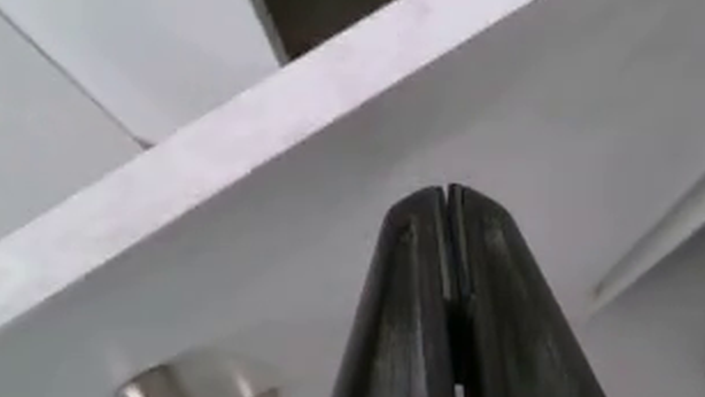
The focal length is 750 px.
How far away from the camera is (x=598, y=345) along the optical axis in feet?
3.19

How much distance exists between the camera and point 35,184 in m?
1.14

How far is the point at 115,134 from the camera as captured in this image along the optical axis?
1.15 metres

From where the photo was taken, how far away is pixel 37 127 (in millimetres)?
1171

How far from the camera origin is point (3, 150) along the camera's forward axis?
3.812 feet

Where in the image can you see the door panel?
(191,278)

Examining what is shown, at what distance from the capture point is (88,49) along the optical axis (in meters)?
0.69

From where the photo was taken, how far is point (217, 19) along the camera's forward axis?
51.8cm

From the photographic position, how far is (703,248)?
3.260 ft
